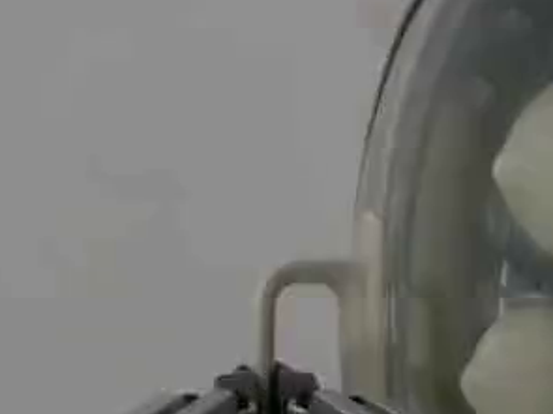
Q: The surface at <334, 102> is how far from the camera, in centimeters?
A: About 57.5 centimeters from the camera.
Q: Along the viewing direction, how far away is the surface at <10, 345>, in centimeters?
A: It's roughly 46.9 centimeters from the lens.
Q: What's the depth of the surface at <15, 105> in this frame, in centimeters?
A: Roughly 54.0 centimeters.
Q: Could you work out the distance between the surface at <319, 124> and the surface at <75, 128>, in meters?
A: Somewhere around 0.217 meters.
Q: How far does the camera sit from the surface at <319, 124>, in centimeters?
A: I'd say 56.5 centimeters.
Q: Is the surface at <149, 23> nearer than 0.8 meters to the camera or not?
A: yes
